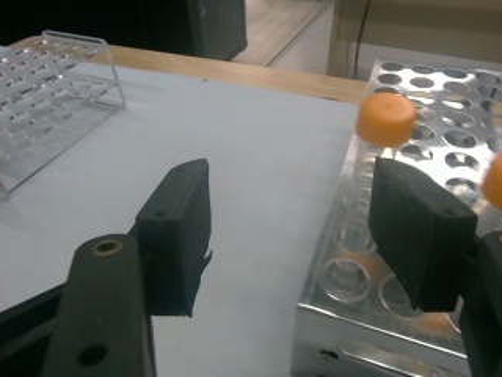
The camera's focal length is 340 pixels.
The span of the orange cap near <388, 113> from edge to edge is 0.8 inches.
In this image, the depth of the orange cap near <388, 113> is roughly 4.8 inches.
